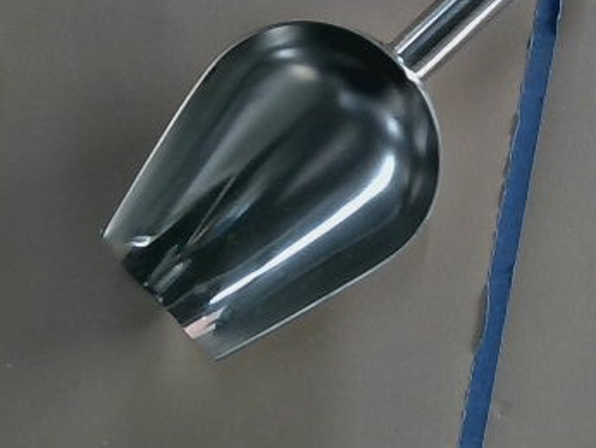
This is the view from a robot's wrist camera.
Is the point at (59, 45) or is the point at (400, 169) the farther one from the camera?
It would be the point at (59, 45).

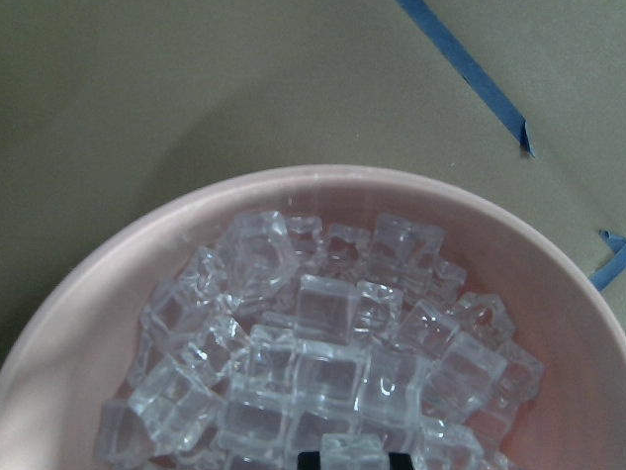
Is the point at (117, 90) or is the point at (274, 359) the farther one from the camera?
It would be the point at (117, 90).

